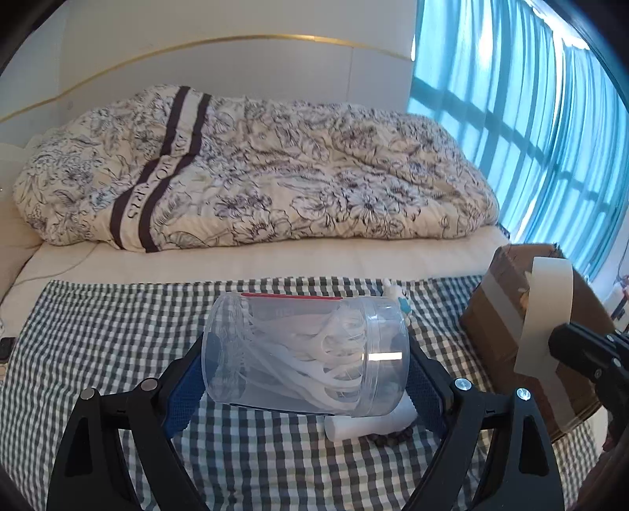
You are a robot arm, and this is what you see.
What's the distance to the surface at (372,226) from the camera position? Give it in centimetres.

46.8 centimetres

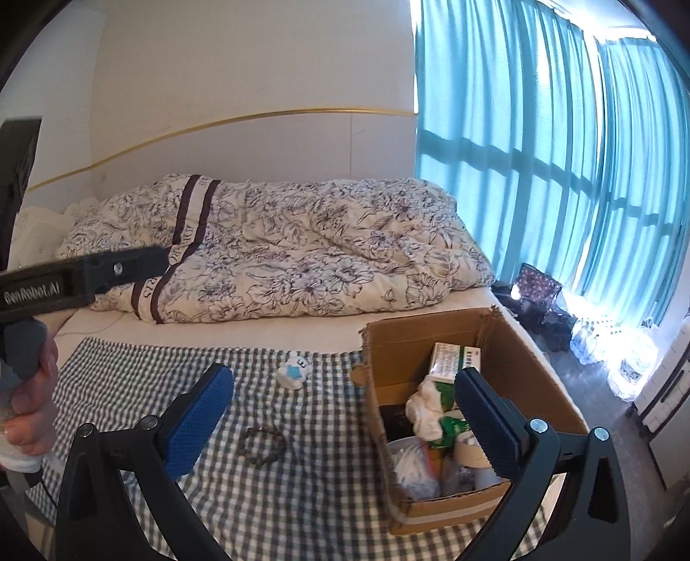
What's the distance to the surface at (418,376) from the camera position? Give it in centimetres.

44.8 centimetres

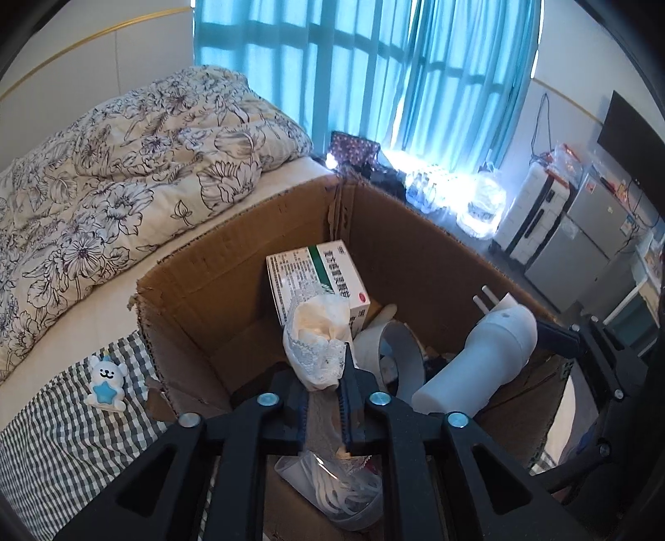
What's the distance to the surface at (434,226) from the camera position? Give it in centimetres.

19.9 centimetres

